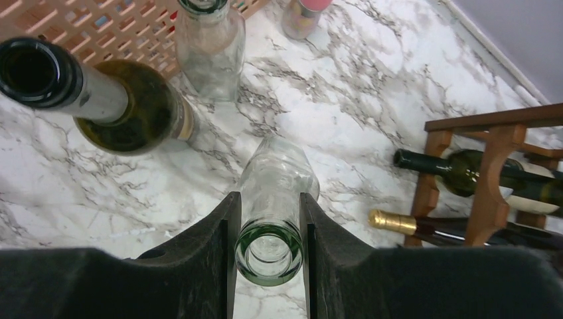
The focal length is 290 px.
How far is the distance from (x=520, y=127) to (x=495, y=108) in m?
0.21

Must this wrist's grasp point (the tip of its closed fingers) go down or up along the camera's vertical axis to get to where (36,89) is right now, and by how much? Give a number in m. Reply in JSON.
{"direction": "up", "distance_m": 0.048}

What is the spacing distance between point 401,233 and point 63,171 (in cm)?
47.5

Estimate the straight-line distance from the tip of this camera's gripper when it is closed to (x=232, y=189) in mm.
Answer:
276

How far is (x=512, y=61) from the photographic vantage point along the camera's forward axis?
49.1cm

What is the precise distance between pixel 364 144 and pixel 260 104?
17.2cm

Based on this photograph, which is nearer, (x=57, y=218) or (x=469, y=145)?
(x=57, y=218)

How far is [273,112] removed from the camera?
42.1 cm

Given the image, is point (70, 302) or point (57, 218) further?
point (57, 218)

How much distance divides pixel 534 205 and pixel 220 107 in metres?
0.48

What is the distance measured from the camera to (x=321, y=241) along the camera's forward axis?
84mm

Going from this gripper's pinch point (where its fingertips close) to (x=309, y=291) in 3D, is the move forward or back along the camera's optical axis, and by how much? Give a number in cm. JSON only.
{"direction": "back", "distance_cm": 3.9}

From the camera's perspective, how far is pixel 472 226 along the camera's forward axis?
1.140 ft

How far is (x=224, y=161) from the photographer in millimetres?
412

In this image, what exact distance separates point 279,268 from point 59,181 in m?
0.39

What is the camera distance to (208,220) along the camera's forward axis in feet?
0.34

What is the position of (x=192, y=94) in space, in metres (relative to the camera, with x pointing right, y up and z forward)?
(-0.126, 0.093, 0.400)

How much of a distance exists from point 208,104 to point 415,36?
0.34 meters

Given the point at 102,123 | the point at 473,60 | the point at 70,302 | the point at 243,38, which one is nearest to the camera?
the point at 70,302

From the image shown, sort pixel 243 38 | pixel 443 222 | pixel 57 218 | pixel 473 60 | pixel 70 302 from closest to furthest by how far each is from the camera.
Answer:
pixel 70 302 → pixel 243 38 → pixel 57 218 → pixel 443 222 → pixel 473 60

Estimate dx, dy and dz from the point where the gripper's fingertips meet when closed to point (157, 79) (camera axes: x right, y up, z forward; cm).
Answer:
(-9.0, 8.1, 6.7)

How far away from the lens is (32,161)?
0.37m

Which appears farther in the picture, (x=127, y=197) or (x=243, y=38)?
(x=127, y=197)

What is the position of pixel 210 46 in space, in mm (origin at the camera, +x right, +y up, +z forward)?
(-49, 77, 194)

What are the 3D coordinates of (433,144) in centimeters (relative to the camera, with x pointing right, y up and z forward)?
(23.3, 2.6, 44.4)

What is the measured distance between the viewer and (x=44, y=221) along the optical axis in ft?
1.23

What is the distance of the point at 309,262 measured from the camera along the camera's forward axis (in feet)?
0.35
